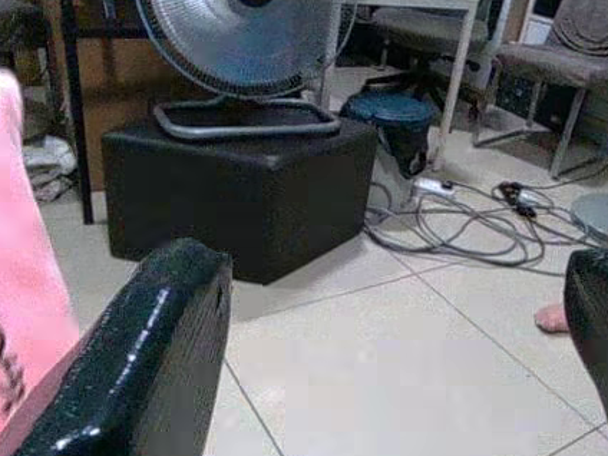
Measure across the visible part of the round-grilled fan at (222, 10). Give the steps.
True span ≈ 42.9 cm
Opposite edges: (139, 10), (354, 10)
Apparent span = 354 − 139 = 215 px
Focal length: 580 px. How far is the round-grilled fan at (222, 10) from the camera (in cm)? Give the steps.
Distance from the camera = focal length × true span ÷ apparent span = 580 × 42.9 ÷ 215 = 115.7 cm
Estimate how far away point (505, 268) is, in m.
1.424
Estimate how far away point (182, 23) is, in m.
1.117
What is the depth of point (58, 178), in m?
1.447
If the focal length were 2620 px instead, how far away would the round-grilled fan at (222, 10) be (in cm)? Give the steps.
Distance from the camera = focal length × true span ÷ apparent span = 2620 × 42.9 ÷ 215 = 522.8 cm
